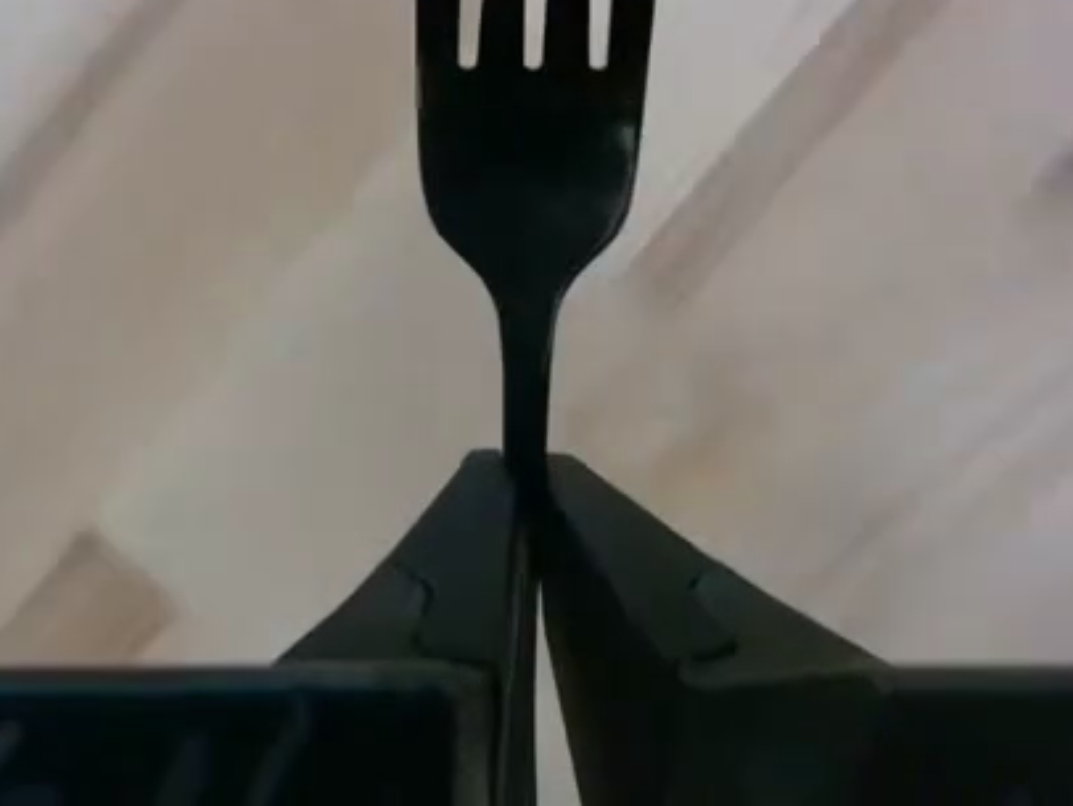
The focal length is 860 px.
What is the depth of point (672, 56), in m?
0.143
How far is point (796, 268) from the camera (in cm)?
14.4
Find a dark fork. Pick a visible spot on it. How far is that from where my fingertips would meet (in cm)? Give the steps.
Where the fingertips would meet: at (525, 487), depth ≈ 11.0 cm
Dark fork: at (529, 130), depth ≈ 9.2 cm
Forward = object depth - fingertip depth = 9.2 - 11.0 = -1.8 cm
Right of the fingertips ≈ -0.1 cm
Down from the fingertips ≈ -4.1 cm
Distance = √(forward² + right² + down²) = √((-1.8)² + (-0.1)² + (-4.1)²) = 4.5 cm
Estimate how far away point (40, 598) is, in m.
0.156
